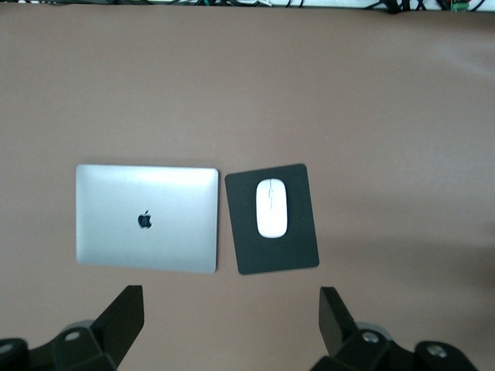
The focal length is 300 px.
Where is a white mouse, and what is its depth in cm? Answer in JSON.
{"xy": [271, 191], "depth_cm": 57.3}
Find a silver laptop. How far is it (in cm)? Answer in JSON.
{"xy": [145, 216], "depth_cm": 61.4}
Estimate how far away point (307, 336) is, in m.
0.606
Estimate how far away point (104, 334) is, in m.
0.114
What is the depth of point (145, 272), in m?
0.629
